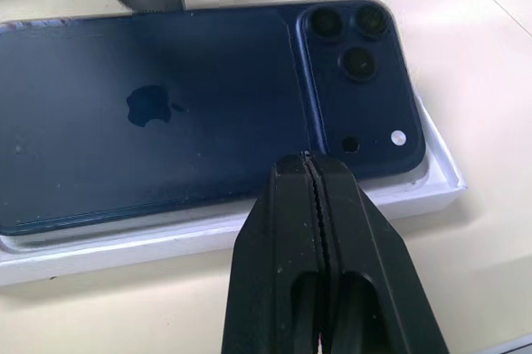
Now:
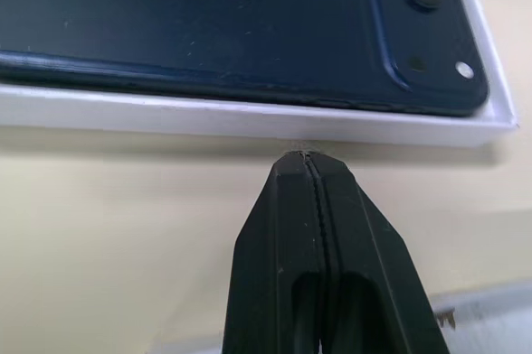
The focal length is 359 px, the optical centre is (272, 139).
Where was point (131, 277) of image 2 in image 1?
out of view
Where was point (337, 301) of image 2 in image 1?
on the gripper
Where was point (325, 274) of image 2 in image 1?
on the gripper
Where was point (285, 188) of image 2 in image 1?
on the gripper
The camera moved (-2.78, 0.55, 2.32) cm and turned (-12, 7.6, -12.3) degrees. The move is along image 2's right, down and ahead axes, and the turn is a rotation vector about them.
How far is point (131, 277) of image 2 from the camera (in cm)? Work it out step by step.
Same point in image 1: out of view, so can't triangulate
Estimated depth ≈ 9.8 cm
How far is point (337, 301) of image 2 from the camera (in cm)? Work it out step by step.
Same point in image 1: it moves with the camera, so can't triangulate
Estimated depth ≈ 5.8 cm
